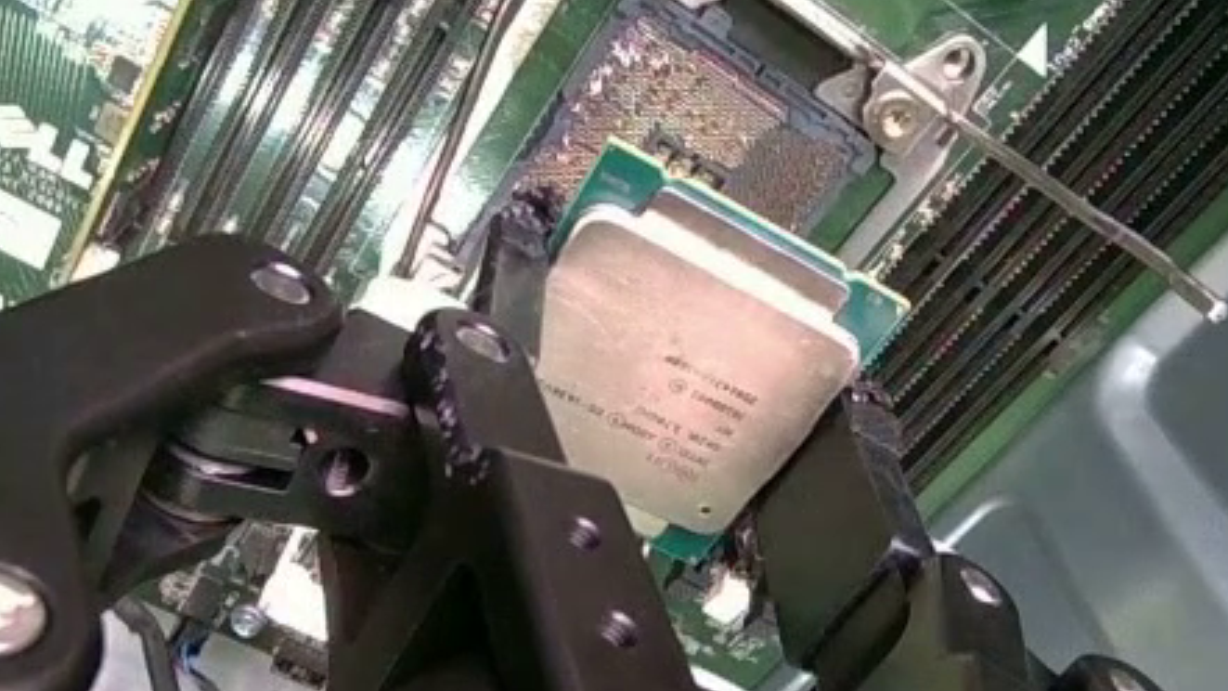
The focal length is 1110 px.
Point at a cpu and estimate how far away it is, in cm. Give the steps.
Position in the image: (697, 355)
Edges: (548, 273), (812, 429)
Span in pixels = √((812 - 548)² + (429 - 273)²) = 307 px
True span ≈ 4.2 cm
Distance = focal length × true span / span in pixels = 1110 × 4.2 / 307 = 15.2 cm
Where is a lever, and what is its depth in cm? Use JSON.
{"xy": [1076, 210], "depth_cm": 18.9}
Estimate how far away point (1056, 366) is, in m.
0.214
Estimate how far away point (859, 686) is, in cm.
12.0
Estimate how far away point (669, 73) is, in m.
0.182
